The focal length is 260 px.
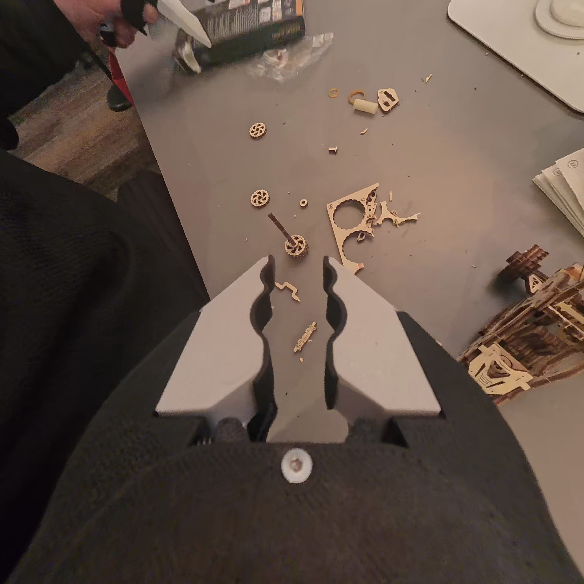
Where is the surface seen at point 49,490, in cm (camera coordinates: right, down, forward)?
(-15.2, 12.5, 17.5)

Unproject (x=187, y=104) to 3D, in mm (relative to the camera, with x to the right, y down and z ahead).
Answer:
(-149, -269, 372)

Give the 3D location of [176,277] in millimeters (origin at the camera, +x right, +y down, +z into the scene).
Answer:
(-126, -17, 293)

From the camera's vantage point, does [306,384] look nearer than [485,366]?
No

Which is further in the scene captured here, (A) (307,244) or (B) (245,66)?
(B) (245,66)

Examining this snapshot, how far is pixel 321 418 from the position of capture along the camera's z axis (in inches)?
8.81

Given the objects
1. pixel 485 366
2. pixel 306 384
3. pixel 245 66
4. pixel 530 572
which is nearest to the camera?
pixel 530 572

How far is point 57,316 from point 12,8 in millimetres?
390

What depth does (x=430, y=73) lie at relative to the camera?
27.7 cm

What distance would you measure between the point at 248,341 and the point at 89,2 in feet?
1.59

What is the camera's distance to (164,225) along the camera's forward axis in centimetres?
33.3

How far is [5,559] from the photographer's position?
165mm

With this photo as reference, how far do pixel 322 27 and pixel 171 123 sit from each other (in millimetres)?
243

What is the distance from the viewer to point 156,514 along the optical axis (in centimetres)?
4.5

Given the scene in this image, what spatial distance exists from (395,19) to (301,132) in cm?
18.8

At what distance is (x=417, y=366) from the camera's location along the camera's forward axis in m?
0.07

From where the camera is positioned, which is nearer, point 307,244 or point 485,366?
point 485,366

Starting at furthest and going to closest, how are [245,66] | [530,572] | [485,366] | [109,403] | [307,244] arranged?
[245,66] > [307,244] > [485,366] > [109,403] > [530,572]

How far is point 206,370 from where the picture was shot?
0.241 ft

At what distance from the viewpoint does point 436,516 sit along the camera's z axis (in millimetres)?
44

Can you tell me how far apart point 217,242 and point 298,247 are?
0.336ft

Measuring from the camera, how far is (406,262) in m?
0.24

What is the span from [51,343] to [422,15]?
498 millimetres
